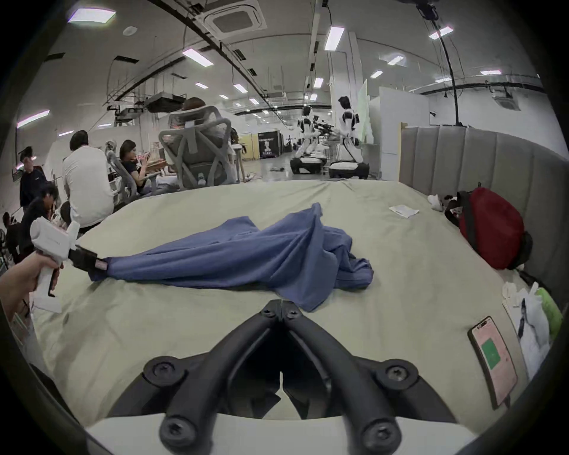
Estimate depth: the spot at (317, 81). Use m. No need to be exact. 4.89
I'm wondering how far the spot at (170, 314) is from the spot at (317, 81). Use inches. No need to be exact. 301
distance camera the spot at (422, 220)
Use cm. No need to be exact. 42
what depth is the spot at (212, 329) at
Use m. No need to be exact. 0.19
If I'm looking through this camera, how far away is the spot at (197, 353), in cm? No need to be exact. 16
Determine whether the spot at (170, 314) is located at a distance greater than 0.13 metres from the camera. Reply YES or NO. YES
